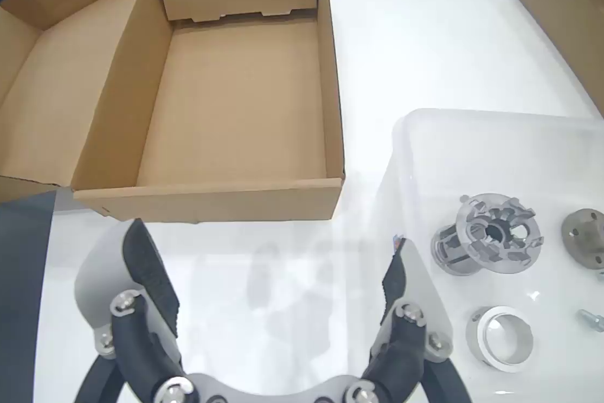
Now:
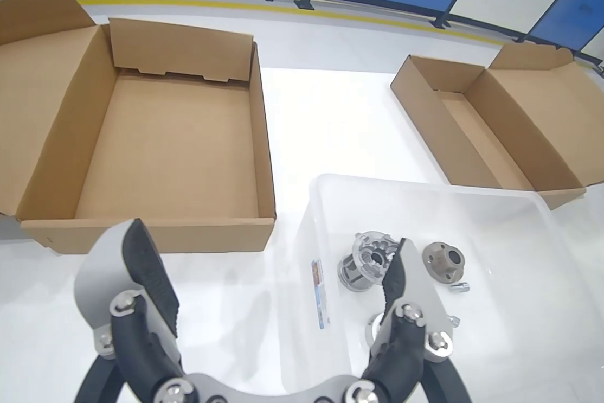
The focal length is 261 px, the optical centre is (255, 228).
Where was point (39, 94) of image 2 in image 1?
[93, 60]
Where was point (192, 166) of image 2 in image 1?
[249, 122]
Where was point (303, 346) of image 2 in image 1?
hidden
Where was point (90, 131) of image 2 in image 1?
[146, 94]
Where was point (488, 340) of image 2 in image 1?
out of view
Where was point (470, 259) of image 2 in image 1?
out of view
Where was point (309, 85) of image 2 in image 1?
[400, 2]
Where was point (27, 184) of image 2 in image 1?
[81, 154]
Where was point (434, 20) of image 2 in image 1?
out of view
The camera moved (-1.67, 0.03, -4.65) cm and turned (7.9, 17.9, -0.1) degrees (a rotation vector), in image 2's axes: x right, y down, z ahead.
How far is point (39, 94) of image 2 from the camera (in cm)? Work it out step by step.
Same point in image 1: (93, 60)
Lens distortion: too large to triangulate
Depth ≈ 27.6 cm
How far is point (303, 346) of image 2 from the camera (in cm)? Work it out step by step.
Same point in image 1: hidden, so can't triangulate
Depth ≈ 26.5 cm
